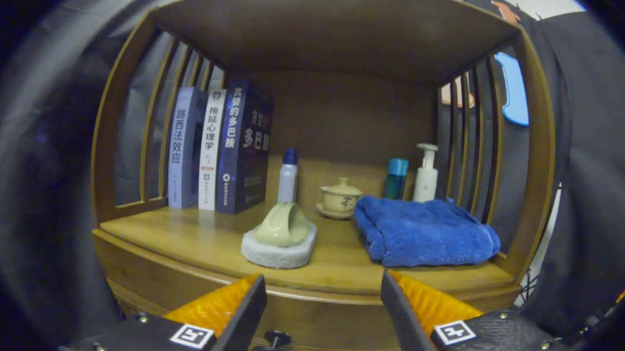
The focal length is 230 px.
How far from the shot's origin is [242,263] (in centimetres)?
21.1

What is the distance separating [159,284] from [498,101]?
50.8cm

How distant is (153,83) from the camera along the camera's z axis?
0.532 metres

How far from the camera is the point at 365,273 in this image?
0.211m

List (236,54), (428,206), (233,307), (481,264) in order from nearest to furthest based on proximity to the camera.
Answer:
(233,307), (481,264), (428,206), (236,54)

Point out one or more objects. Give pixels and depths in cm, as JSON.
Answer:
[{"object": "white pump bottle", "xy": [426, 172], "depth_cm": 42.5}, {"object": "small spray bottle", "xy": [288, 175], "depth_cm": 43.5}, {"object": "teal bottle", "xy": [395, 178], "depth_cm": 43.4}, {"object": "folded blue towel", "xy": [424, 231], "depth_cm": 22.5}, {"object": "lidded teacup", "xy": [340, 197], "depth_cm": 41.5}]

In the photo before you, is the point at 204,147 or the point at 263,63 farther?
the point at 263,63

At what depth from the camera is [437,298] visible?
90mm

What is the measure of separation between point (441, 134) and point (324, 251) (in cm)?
40.6

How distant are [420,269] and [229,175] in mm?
328

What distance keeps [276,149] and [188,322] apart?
1.604ft

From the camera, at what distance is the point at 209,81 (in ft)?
1.473

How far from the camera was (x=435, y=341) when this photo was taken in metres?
0.056

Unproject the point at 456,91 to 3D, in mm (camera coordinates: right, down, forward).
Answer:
(294, -208, 391)

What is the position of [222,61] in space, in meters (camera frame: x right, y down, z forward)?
(-0.217, -0.316, 0.469)

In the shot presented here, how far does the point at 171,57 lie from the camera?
0.997ft

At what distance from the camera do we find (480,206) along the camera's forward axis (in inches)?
11.52
